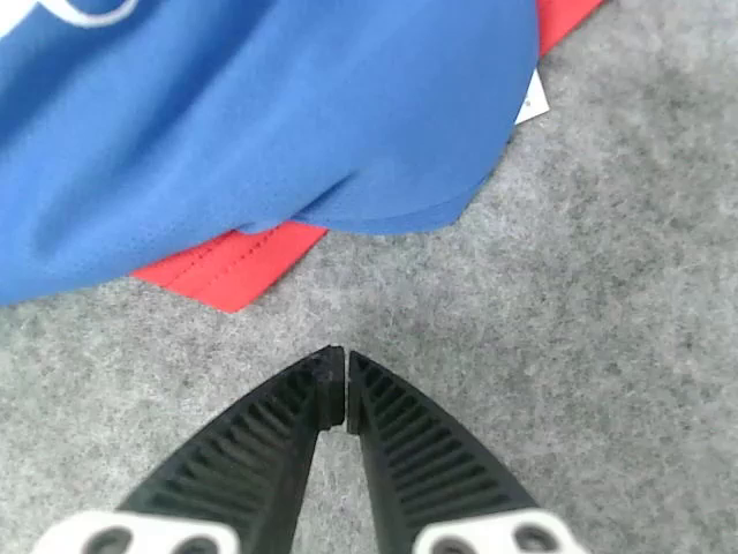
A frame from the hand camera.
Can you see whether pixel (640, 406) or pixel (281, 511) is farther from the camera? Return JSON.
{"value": "pixel (640, 406)"}
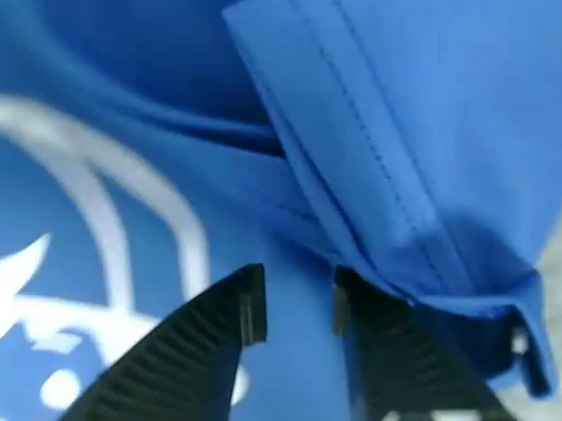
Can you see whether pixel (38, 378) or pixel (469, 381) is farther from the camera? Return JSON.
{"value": "pixel (38, 378)"}
